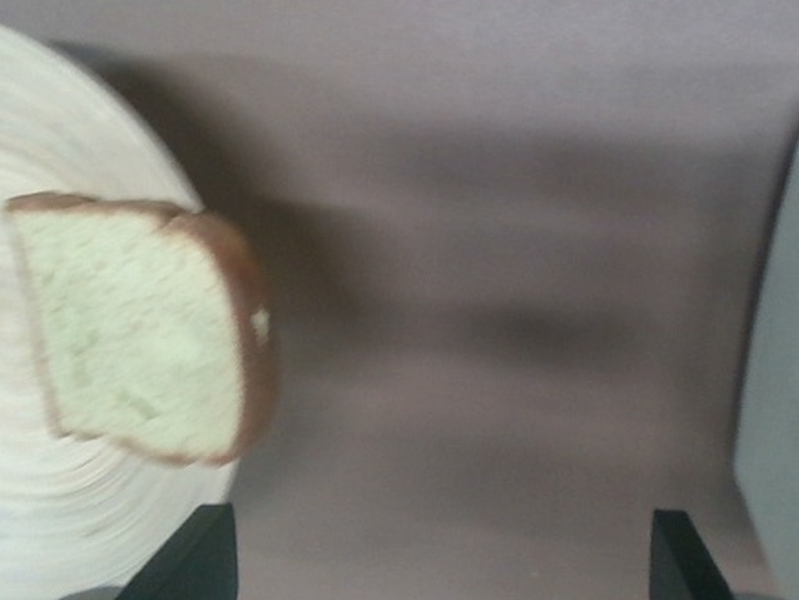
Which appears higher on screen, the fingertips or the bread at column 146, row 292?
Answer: In the shot, the bread at column 146, row 292 appears higher than the fingertips.
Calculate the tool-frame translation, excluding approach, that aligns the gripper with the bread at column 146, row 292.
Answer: It's 16.2 centimetres left and 2.6 centimetres up in the gripper's frame.
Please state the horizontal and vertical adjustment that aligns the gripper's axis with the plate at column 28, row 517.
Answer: To line the gripper up with the plate at column 28, row 517 in its own frame, it should move 28.4 centimetres left and 12.9 centimetres down.
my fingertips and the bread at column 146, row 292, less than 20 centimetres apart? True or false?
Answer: false
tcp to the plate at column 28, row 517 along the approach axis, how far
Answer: Something like 26.9 centimetres.
